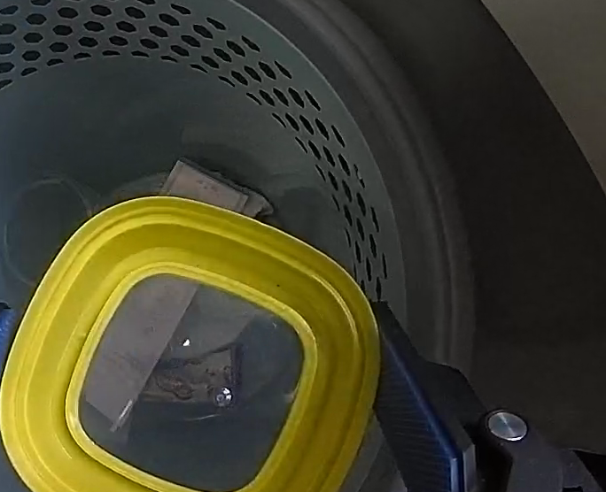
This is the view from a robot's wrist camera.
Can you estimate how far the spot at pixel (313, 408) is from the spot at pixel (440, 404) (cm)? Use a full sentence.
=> The straight-line distance between the spot at pixel (440, 404) and the spot at pixel (313, 408) is 3.2 cm.
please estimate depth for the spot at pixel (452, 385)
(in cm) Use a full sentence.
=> Looking through the camera, the spot at pixel (452, 385) is about 9.8 cm away.
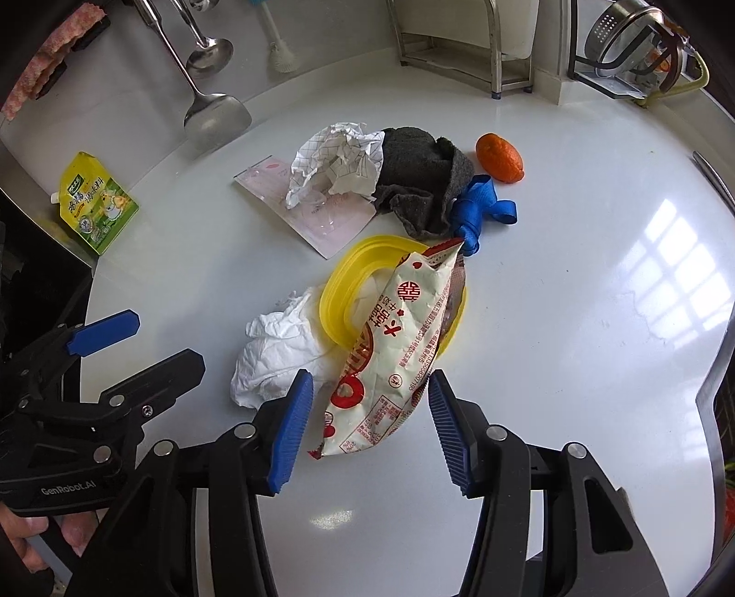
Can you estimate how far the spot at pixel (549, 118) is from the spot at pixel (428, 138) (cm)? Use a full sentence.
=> The straight-line distance between the spot at pixel (428, 138) and the spot at pixel (549, 118) is 19.2 cm.
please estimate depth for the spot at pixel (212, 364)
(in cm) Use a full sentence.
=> Looking through the camera, the spot at pixel (212, 364) is about 18.2 cm away.
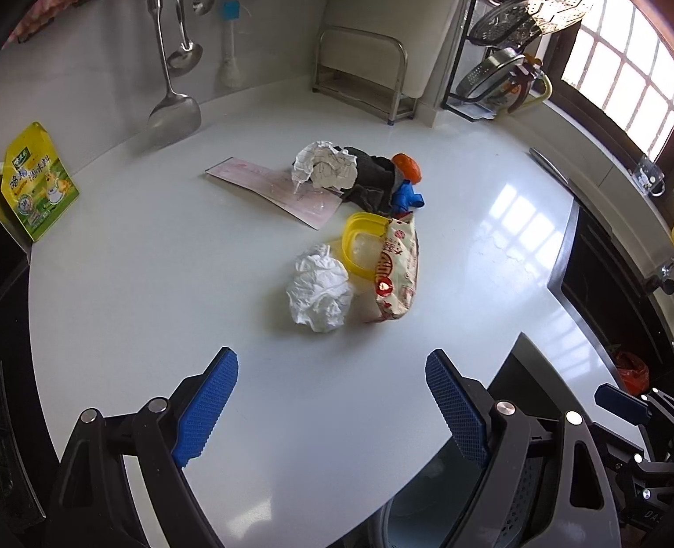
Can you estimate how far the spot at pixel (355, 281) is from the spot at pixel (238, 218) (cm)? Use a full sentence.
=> The straight-line distance between the spot at pixel (238, 218) and the spot at pixel (355, 281) is 14.7 cm.
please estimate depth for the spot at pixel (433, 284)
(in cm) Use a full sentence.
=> Looking through the camera, the spot at pixel (433, 284) is about 25.7 cm away.
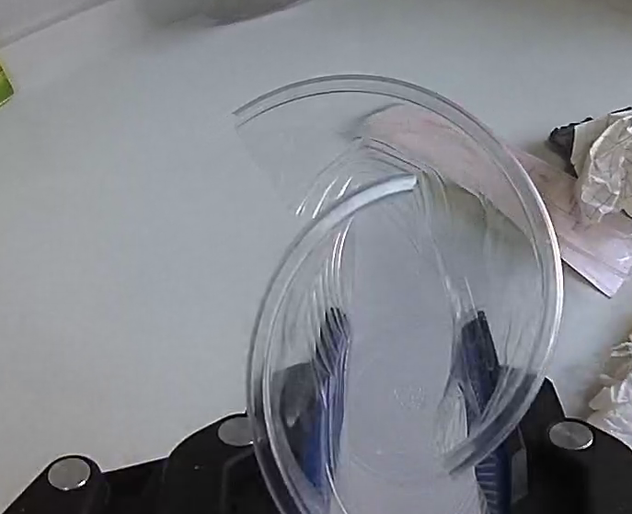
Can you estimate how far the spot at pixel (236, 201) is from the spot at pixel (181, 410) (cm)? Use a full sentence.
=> The straight-line distance between the spot at pixel (181, 410) and the spot at pixel (236, 201) is 12.4 cm.
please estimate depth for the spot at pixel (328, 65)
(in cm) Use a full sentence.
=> Looking through the camera, the spot at pixel (328, 65) is about 38.1 cm away.
